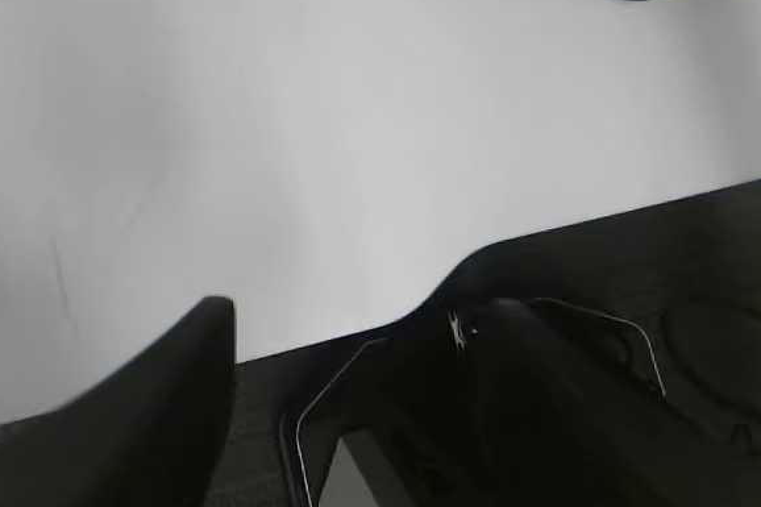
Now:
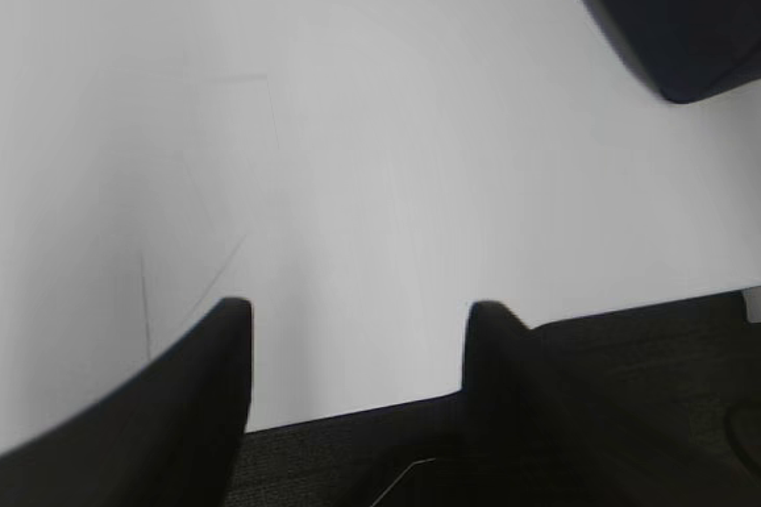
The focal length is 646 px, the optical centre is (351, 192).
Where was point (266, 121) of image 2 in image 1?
[170, 84]
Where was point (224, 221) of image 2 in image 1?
[133, 206]
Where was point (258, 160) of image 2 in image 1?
[165, 131]
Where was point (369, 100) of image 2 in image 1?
[286, 51]
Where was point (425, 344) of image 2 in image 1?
[364, 316]
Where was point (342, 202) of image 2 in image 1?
[265, 171]
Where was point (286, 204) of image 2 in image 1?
[202, 180]
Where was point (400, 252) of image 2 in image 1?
[332, 221]
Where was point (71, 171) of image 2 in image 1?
out of view
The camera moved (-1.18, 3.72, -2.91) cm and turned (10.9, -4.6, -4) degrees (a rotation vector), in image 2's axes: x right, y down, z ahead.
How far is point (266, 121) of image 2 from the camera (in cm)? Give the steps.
In image 1: (170, 84)
Lens distortion: small
With the camera's turn undone = (170, 84) rotated by (-10.9, 4.6, 4) degrees = (231, 199)
Disparity in y = 199 - 121 = 78 px
Pixels from centre = 199 - 192 = 7 px
Depth = (focal length × move down - pixels from centre × move ahead) / disparity = (646 × 3.72 - 7 × (-2.91)) / 78 = (2403.12 - (-20.37)) / 78 = 2423.49 / 78 = 31.1 cm
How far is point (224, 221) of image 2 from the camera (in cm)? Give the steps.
In image 1: (133, 206)
Lens distortion: small
With the camera's turn undone = (133, 206) rotated by (-10.9, 4.6, 4) degrees = (181, 316)
Disparity in y = 316 - 221 = 95 px
Pixels from centre = 316 - 192 = 124 px
Depth = (focal length × move down - pixels from centre × move ahead) / disparity = (646 × 3.72 - 124 × (-2.91)) / 95 = (2403.12 - (-360.84)) / 95 = 2763.96 / 95 = 29.1 cm
